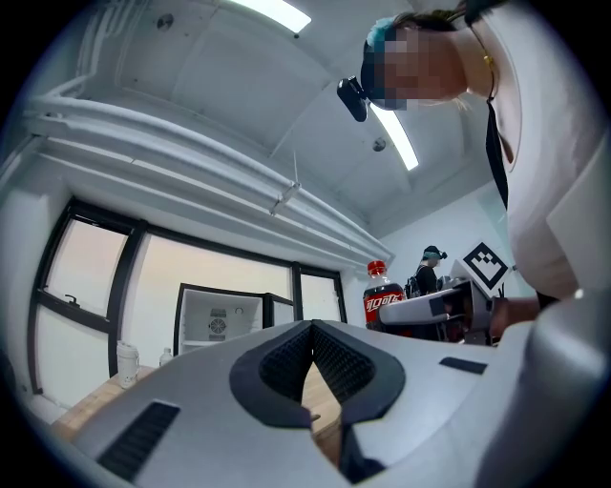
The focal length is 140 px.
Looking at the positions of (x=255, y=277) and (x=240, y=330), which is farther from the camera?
(x=255, y=277)

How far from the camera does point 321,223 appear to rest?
153.4 centimetres

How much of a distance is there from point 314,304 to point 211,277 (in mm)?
1263

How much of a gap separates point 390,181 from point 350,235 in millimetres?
1722

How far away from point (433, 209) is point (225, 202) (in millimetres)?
3414

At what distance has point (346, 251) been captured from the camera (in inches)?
86.86

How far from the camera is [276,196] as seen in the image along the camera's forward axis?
119.0 cm

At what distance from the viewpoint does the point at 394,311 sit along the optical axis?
0.141m

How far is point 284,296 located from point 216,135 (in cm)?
209.9

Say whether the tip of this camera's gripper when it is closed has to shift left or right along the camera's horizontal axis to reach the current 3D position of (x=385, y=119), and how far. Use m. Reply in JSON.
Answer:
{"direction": "right", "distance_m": 0.869}

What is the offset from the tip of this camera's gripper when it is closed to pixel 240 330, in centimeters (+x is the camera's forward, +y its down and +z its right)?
(62.4, 45.4, -40.3)

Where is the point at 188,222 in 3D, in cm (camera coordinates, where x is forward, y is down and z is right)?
(97.5, -18.1, -96.5)

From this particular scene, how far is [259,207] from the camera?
1285 millimetres

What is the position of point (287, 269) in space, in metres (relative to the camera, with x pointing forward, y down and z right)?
(1.833, 0.319, -0.247)

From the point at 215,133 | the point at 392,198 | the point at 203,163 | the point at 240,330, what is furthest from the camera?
the point at 392,198

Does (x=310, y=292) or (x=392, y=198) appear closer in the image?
(x=310, y=292)

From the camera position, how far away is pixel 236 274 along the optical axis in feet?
4.483

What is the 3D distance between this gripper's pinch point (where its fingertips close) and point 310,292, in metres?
1.843

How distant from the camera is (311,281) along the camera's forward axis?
1952 millimetres

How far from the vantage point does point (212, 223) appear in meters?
1.074

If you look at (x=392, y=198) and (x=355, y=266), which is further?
(x=392, y=198)

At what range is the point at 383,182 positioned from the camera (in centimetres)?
255.6

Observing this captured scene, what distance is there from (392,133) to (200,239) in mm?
2437

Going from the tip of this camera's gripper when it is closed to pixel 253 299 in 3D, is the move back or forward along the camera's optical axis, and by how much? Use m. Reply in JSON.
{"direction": "forward", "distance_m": 0.587}

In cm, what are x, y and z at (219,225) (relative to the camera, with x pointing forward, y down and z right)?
(110.8, -16.4, -74.5)

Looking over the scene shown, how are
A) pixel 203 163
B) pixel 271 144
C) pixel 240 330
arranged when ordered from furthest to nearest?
1. pixel 271 144
2. pixel 203 163
3. pixel 240 330

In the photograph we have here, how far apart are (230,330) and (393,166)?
3.200 m
